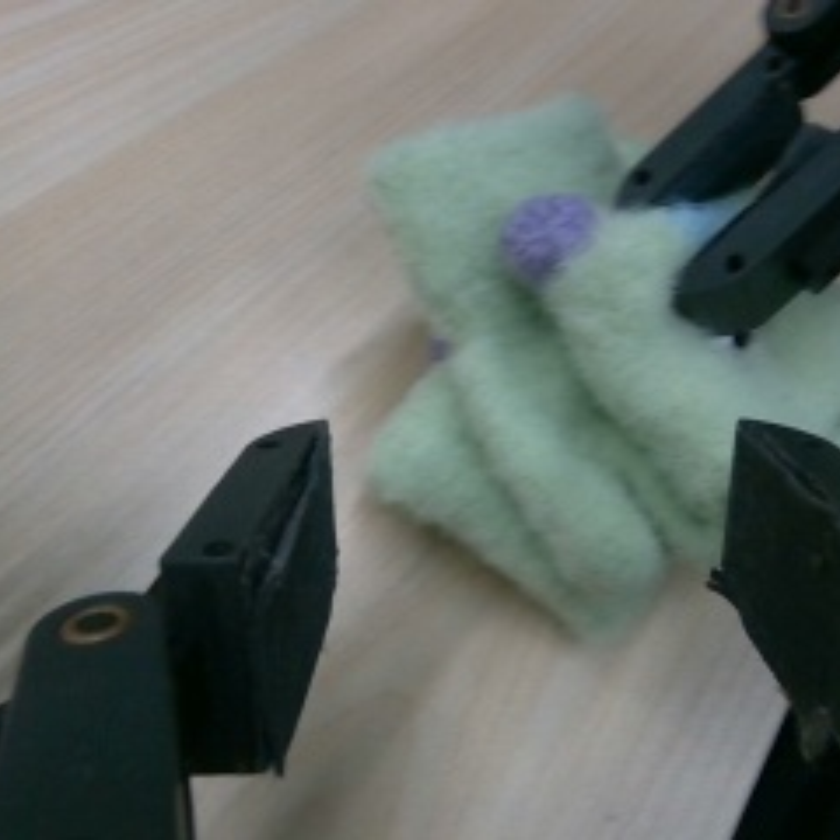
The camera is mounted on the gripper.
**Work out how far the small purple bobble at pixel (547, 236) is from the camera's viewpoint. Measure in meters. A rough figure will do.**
Approx. 0.12 m

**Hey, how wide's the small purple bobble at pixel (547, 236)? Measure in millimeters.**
Approx. 16 mm

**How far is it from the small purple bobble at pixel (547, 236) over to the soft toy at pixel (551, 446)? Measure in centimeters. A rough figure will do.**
Approx. 3 cm

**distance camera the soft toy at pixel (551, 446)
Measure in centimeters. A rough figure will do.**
Approx. 13 cm

